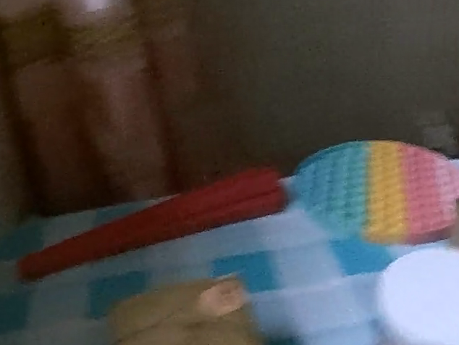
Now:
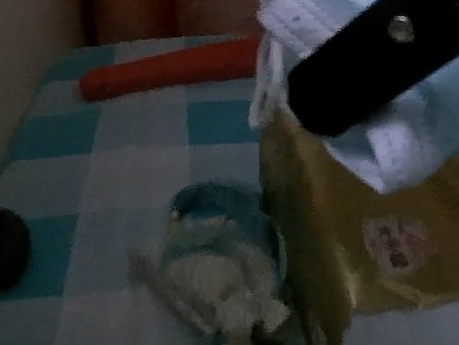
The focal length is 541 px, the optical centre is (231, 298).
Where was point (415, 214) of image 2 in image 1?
out of view
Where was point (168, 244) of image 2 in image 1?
out of view
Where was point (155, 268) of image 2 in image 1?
out of view
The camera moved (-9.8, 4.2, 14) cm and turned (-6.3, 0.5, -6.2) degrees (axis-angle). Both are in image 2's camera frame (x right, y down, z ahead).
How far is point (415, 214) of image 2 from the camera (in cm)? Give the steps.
In image 1: out of view, so can't triangulate
Depth ~ 15.4 cm
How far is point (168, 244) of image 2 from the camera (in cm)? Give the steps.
In image 1: out of view, so can't triangulate
Depth ~ 21.3 cm
